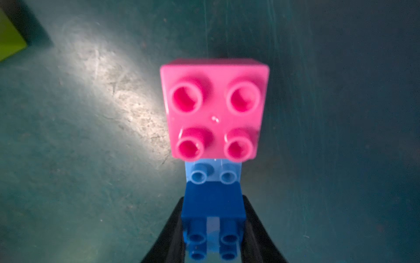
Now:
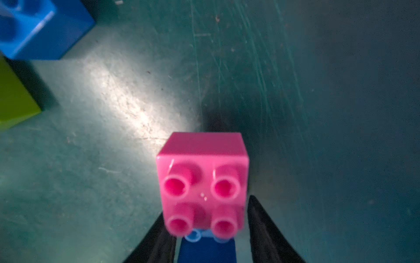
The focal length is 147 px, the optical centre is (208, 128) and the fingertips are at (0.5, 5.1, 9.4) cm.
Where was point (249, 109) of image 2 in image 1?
[257, 44]
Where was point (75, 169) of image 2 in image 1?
[70, 116]
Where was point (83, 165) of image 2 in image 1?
[78, 111]
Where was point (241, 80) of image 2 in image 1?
[250, 10]
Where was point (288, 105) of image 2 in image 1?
[297, 40]
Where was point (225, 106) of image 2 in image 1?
[232, 40]
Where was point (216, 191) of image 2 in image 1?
[232, 104]
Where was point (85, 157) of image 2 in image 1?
[80, 102]
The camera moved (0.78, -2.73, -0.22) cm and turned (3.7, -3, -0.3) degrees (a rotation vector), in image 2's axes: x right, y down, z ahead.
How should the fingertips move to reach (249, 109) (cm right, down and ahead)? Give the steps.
In image 1: (257, 44)
Lens distortion: small
Corrected for the turn = (257, 44) rotated by (-3.7, 3, 0.3) degrees = (264, 55)
Parallax in y = 55 − 109 = -54 px
Pixels from centre = 55 − 128 = -73 px
Depth = (focal length × move down − pixels from centre × move ahead) ÷ parallax = (147 × (-2.73) − (-73) × (-0.22)) ÷ (-54) = (-401.31 − 16.06) ÷ (-54) = -417.37 ÷ (-54) = 7.7 cm
Right of the camera = (x − centre x) × depth ÷ focal length = (249 − 208) × 7.7 ÷ 147 = 2.1 cm
Down from the camera = (y − centre y) × depth ÷ focal length = (109 − 128) × 7.7 ÷ 147 = -1.0 cm
Offset = (right, down, depth) − fingertips = (2.1, -1.0, 7.7) − (0.5, 5.1, 9.4) = (1.6, -6.1, -1.7) cm
Between the fingers? no
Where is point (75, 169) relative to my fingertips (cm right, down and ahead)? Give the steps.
In image 1: (70, 116)
Lens distortion: small, but non-square pixels can throw off triangulation
Depth ≈ 10.2 cm
Right of the camera ≈ -9.2 cm
Down from the camera ≈ 2.6 cm
Offset = (right, down, depth) − fingertips = (-9.2, 2.6, 10.2) − (0.5, 5.1, 9.4) = (-9.7, -2.5, 0.8) cm
Between the fingers? no
